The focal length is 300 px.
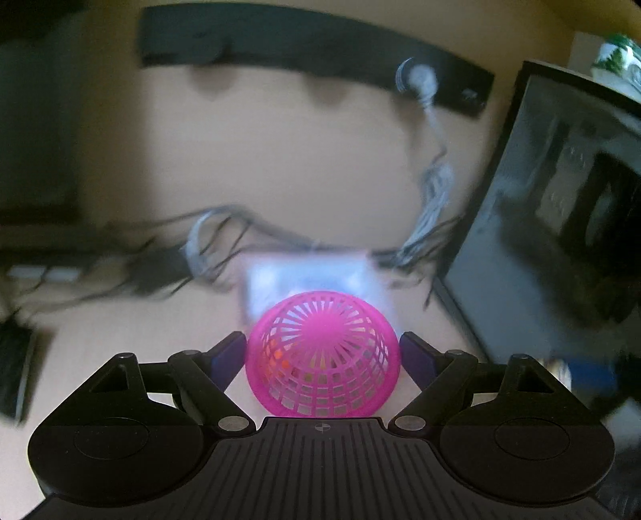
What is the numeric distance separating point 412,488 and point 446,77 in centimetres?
41.8

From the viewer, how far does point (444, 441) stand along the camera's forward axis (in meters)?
0.052

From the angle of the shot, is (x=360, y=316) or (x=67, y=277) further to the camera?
(x=67, y=277)

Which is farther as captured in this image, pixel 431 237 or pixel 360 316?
pixel 431 237

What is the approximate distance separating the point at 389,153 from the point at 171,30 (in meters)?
0.329

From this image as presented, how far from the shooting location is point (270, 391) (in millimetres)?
117

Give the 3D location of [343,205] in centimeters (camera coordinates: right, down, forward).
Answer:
(3.3, -8.9, 43.8)

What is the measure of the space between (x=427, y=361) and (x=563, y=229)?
11.41 inches

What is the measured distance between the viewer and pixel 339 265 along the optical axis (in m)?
0.406

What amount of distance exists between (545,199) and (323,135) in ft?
0.967

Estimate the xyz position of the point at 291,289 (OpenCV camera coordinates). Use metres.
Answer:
(-0.036, 0.030, 0.375)

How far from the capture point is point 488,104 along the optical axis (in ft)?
1.162

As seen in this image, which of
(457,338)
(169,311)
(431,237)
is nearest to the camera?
(169,311)

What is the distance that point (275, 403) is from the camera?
0.115 meters

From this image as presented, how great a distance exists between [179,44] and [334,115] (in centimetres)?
21.2

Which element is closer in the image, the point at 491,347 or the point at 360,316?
the point at 360,316

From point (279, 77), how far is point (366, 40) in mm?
113

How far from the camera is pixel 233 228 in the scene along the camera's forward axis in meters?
0.423

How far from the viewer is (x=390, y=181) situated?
16.79 inches

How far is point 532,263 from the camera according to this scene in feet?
1.009

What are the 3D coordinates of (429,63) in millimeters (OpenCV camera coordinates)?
(136, -252, 294)

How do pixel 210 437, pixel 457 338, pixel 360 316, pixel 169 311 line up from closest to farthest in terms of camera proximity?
1. pixel 210 437
2. pixel 360 316
3. pixel 169 311
4. pixel 457 338

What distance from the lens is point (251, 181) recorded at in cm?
38.6
